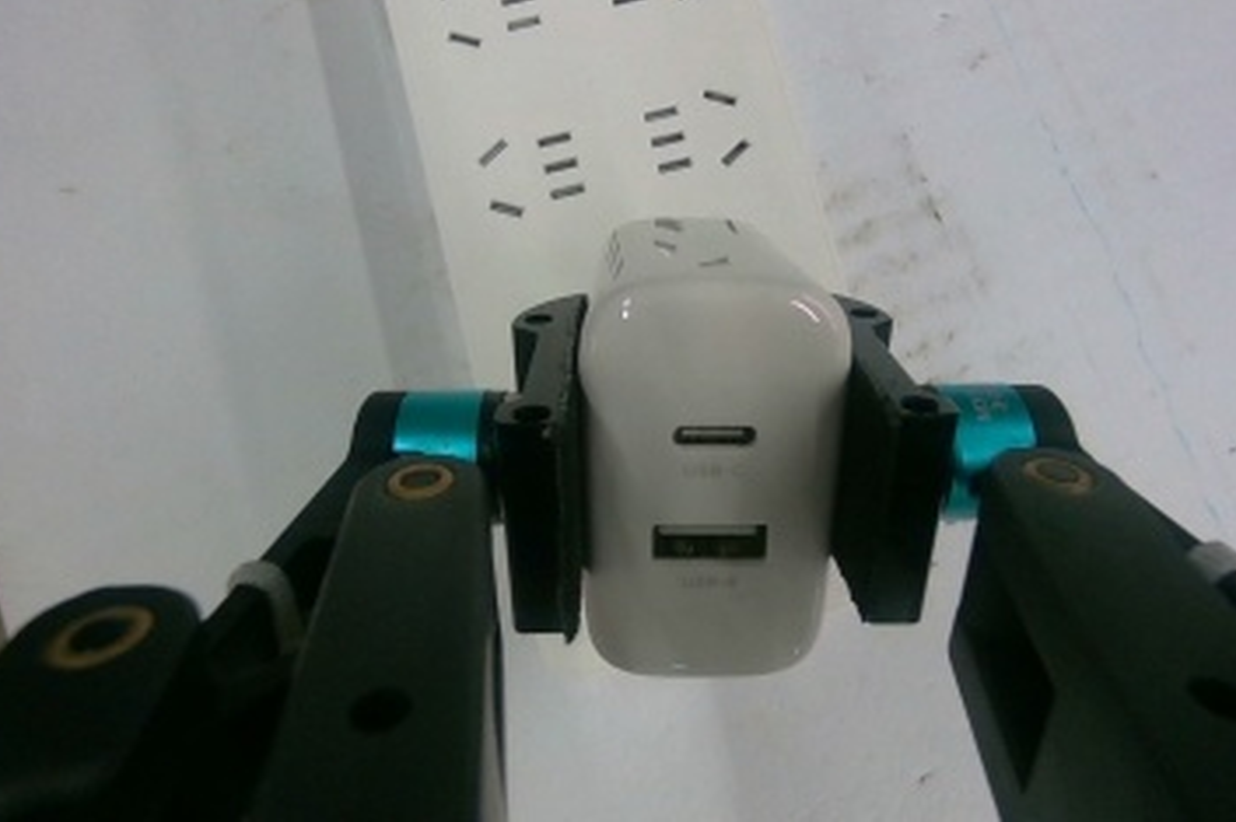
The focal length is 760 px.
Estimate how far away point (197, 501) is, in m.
0.19
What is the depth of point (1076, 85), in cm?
20.8
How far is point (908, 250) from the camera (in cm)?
20.3
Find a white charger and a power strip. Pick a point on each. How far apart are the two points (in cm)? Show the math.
White charger: pixel (712, 362), depth ~ 9.2 cm
Power strip: pixel (600, 99), depth ~ 17.4 cm
Offset in the image plane ~ 6.7 cm
Depth offset = 17.4 - 9.2 = 8.2 cm
Distance = sqrt(offset in the image plane**2 + depth offset**2) = sqrt(6.7**2 + 8.2**2) = 10.6 cm
